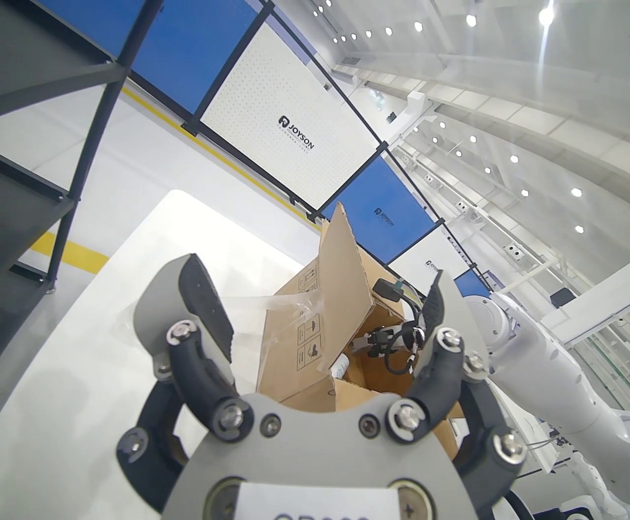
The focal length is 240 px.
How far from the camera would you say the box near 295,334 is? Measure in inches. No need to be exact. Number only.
14
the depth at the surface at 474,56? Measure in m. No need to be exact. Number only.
5.47
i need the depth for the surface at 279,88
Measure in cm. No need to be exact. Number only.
200
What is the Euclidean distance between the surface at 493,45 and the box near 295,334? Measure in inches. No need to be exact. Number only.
308
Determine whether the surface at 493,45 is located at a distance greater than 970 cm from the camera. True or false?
False.
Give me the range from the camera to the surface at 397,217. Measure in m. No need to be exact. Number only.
3.07
